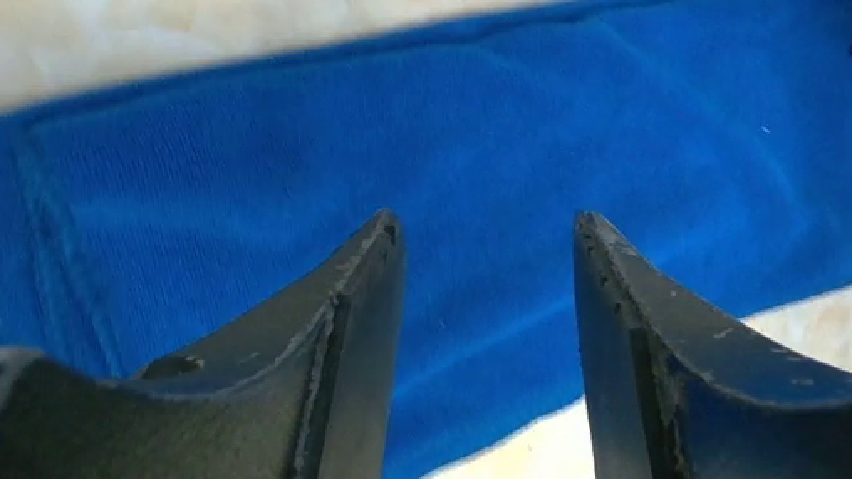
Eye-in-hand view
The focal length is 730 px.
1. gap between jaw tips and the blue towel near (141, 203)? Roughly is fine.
About 4in straight-line.
